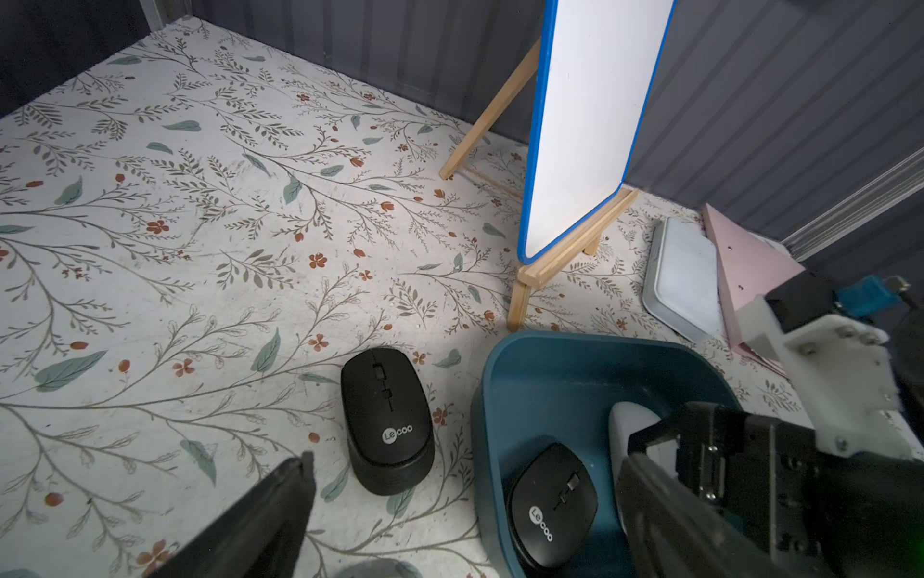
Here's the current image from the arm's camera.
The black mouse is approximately 5.8 cm in width.
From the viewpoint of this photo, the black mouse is 22.2 cm away.
